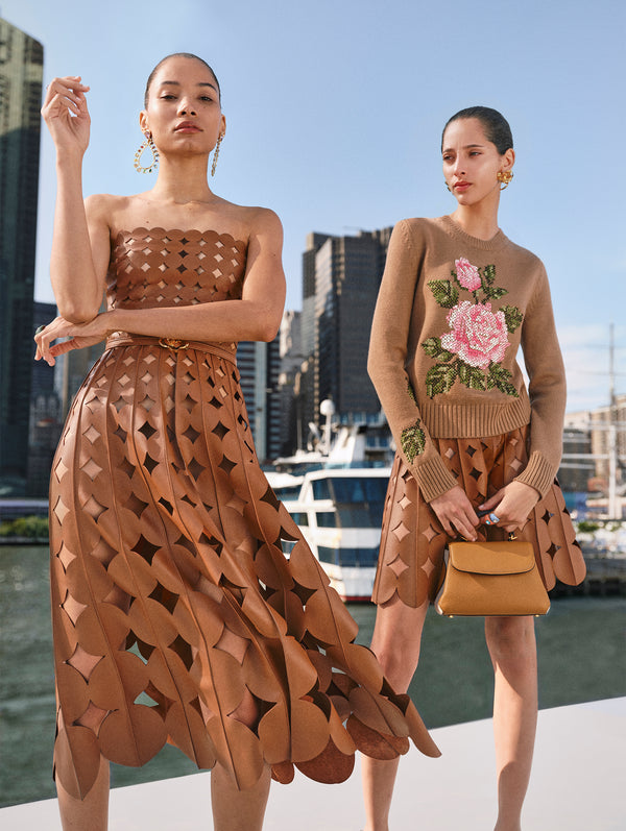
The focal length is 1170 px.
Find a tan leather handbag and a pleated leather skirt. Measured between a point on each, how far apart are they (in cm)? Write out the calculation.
Tan leather handbag: pixel (491, 580), depth ≈ 256.5 cm
Pleated leather skirt: pixel (479, 483), depth ≈ 267.0 cm
Difference in the image plane ≈ 20.8 cm
Depth difference = 267.0 − 256.5 = 10.5 cm
Total distance = √(difference in the image plane² + depth difference²) = √(20.8² + 10.5²) = 23.3 cm
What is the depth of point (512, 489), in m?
2.628
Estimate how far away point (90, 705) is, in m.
2.115
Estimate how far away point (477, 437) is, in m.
2.669
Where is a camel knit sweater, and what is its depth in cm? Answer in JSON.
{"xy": [464, 348], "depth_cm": 267.0}
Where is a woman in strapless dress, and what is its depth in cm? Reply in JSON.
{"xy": [187, 491], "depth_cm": 221.2}
